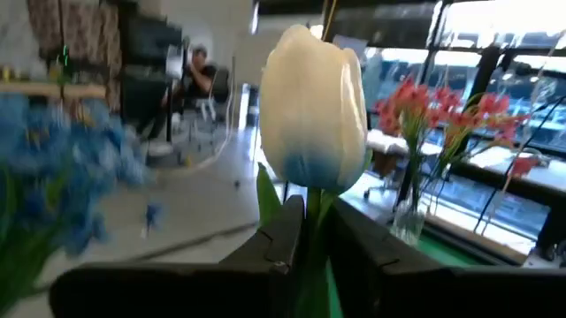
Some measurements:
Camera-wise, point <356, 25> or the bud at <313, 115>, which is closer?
It's the bud at <313, 115>.
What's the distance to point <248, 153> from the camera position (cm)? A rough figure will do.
Looks like 403 centimeters.
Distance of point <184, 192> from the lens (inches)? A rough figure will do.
Point <184, 192> sits about 104 inches away.
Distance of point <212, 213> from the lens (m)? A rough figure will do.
Looks like 2.36 meters.
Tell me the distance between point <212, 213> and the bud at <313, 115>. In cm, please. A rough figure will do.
Close to 239 centimeters.
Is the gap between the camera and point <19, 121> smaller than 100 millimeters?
No
